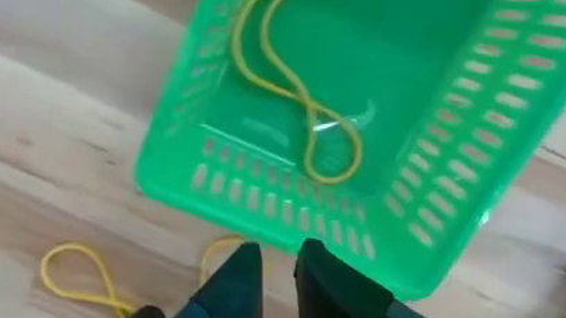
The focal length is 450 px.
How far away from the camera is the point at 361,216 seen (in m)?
0.193

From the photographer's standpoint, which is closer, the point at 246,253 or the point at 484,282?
the point at 246,253

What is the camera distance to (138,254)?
21.3 cm

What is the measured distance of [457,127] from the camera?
0.597 feet

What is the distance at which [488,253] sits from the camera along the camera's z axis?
228mm

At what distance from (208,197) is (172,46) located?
72 mm

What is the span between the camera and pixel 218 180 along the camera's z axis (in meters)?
0.164

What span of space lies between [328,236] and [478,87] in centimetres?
8.1

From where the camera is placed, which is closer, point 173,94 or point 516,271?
point 173,94

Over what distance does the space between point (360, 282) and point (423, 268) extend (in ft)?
0.303

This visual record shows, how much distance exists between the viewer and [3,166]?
195mm

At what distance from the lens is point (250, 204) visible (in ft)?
0.524

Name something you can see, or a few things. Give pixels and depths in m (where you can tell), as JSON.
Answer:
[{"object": "yellowish band", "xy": [287, 69]}, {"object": "green basket", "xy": [442, 197], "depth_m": 0.174}]

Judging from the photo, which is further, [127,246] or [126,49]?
[127,246]

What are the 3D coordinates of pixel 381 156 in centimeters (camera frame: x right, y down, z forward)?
(4.3, -0.1, 20.5)

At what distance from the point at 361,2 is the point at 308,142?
60 mm

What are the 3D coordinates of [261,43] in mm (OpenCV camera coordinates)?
(-9, -46, 185)

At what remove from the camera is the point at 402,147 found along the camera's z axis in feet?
0.668
